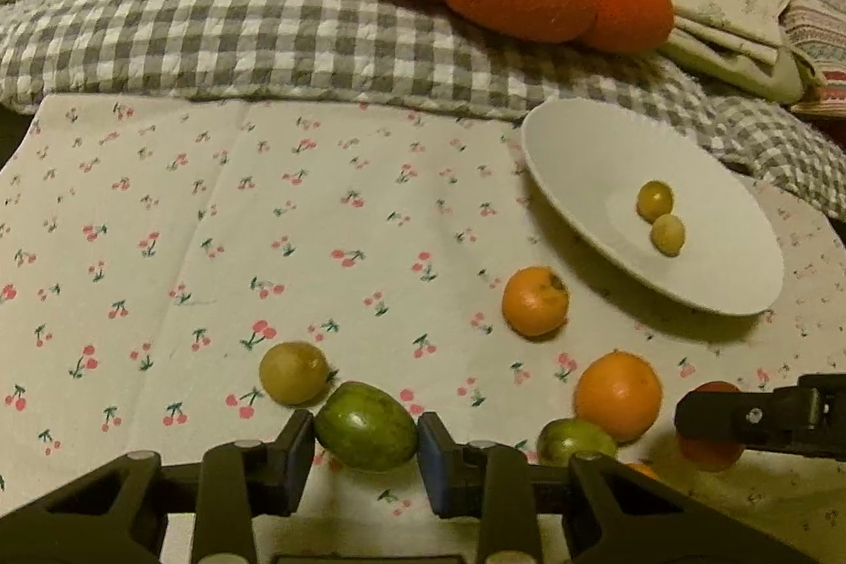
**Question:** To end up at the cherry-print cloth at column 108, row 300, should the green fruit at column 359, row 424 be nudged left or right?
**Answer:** Left

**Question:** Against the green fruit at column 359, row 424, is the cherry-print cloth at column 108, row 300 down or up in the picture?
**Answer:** Up

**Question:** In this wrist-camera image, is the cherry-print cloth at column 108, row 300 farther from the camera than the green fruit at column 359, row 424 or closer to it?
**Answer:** Farther

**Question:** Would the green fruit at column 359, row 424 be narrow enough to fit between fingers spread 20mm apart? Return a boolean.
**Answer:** False

